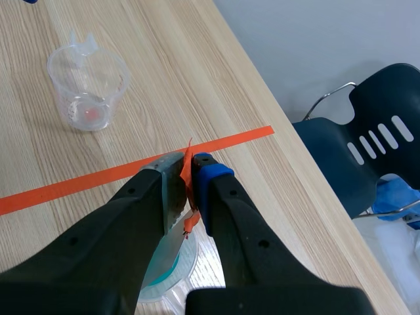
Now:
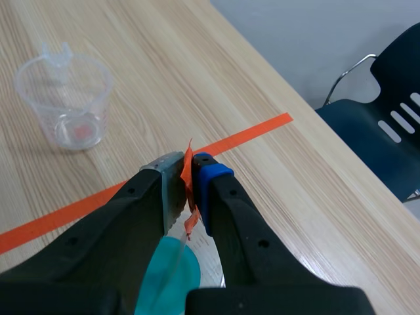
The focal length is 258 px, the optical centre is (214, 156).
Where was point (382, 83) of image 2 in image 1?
[356, 110]
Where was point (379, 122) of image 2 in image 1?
[348, 144]
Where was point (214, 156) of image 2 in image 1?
hidden
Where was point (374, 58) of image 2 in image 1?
[354, 86]
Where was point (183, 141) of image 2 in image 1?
[179, 137]
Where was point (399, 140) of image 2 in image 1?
[362, 163]
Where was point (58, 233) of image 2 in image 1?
[63, 200]
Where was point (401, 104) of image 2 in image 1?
[369, 131]
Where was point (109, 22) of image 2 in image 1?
[124, 14]
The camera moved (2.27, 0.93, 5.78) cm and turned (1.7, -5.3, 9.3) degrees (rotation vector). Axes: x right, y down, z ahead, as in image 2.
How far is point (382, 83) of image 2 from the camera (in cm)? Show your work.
In image 1: (356, 110)
Lens distortion: small
Corrected for the turn = (356, 110) rotated by (-1.7, 5.3, -9.3) degrees = (378, 90)
Disparity in y = 90 - 83 = 7 px, too small to triangulate
Depth ≈ 93.0 cm
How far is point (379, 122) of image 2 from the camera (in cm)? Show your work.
In image 1: (348, 144)
Lens distortion: small
Corrected for the turn = (348, 144) rotated by (-1.7, 5.3, -9.3) degrees = (376, 127)
Disparity in y = 127 - 122 = 5 px, too small to triangulate
Depth ≈ 102.7 cm
